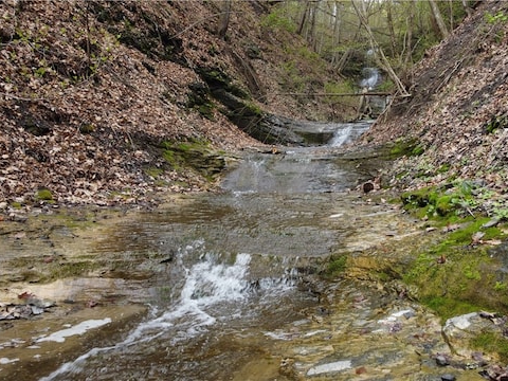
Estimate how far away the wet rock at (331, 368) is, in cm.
320.1
